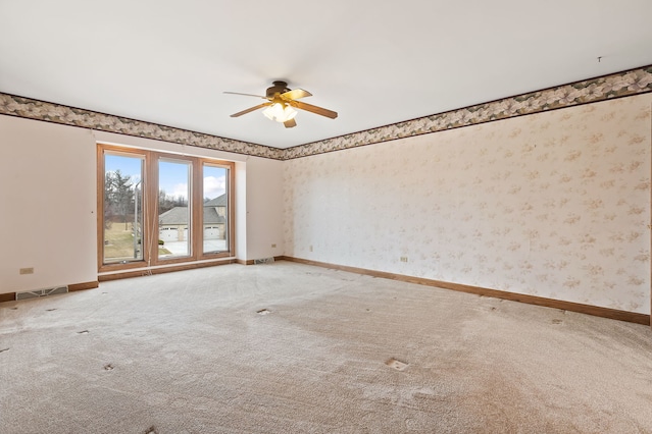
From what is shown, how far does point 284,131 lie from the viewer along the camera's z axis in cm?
560

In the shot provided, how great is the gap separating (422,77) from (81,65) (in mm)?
3689

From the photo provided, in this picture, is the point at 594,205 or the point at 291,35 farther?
the point at 594,205

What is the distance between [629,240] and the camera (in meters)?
3.23

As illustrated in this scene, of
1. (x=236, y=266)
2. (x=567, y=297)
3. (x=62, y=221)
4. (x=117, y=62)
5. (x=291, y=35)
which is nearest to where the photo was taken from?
(x=291, y=35)

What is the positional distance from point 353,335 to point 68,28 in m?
3.62

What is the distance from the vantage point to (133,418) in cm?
164

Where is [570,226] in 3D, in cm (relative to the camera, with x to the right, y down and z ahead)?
(294, 12, 356)

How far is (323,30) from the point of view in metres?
2.49

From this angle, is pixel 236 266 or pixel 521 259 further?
pixel 236 266

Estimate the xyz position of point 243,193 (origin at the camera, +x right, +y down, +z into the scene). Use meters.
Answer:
(-1.82, -0.53, 6.53)

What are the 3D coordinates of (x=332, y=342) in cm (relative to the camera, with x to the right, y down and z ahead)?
(5, 112, 263)

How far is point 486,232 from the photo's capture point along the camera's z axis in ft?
13.8

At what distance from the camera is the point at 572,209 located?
3.54 m

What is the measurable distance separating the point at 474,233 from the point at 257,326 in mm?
3275

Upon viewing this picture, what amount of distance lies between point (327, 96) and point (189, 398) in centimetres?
352

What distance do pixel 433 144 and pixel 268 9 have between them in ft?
11.0

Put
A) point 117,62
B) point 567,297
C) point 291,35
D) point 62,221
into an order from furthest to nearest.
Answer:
point 62,221 → point 567,297 → point 117,62 → point 291,35

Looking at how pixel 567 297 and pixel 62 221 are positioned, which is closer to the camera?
pixel 567 297

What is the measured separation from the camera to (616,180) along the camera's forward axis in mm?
3289

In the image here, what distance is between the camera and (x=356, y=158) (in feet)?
19.1

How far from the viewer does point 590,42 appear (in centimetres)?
269

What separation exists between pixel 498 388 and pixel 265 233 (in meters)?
5.57
